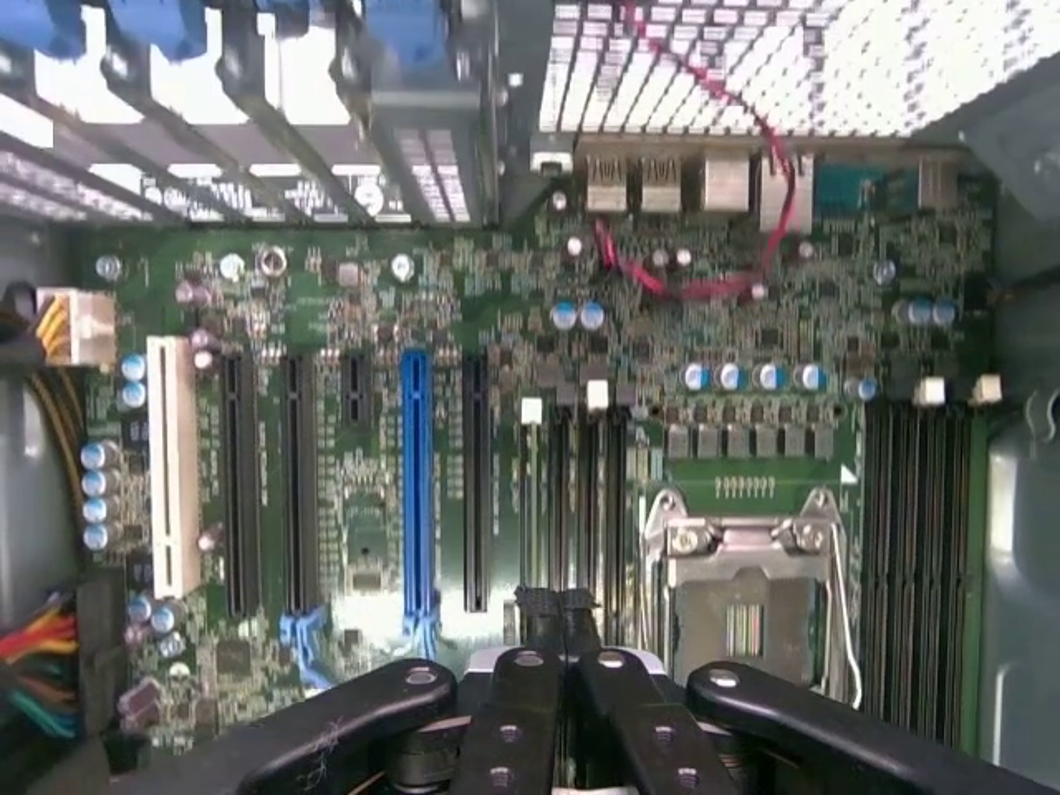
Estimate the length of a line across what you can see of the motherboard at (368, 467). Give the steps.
Physical size ≈ 27.5 cm
Opposite edges: (86, 490), (863, 429)
Size in the image = √((863 − 86)² + (490 − 429)²) = 779 px
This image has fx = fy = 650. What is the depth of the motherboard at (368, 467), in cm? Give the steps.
Distance from the camera = focal length × physical size ÷ size in the image = 650 × 27.5 ÷ 779 = 22.9 cm
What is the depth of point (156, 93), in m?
0.122
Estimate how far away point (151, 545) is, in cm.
23.0
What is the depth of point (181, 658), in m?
0.233
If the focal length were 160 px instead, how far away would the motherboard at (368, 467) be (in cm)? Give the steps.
Distance from the camera = focal length × physical size ÷ size in the image = 160 × 27.5 ÷ 779 = 5.6 cm
